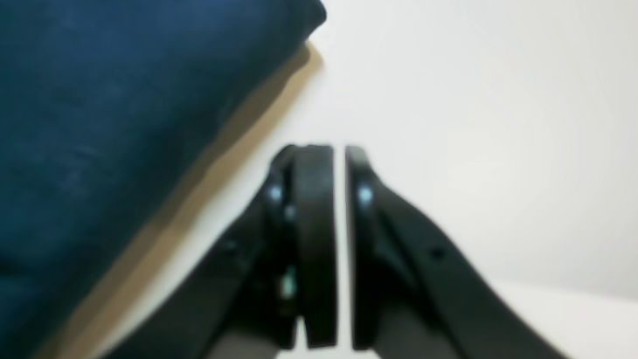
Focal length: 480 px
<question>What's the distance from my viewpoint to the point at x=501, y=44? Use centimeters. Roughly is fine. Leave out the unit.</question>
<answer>26</answer>
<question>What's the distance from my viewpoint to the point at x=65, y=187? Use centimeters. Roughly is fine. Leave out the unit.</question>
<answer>15</answer>
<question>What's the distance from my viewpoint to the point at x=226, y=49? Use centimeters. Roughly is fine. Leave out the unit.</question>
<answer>17</answer>
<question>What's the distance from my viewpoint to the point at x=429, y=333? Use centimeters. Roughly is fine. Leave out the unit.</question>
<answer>7</answer>
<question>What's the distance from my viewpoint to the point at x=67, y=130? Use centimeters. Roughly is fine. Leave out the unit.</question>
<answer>15</answer>
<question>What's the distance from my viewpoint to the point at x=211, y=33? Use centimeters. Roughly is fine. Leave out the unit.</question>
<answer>17</answer>
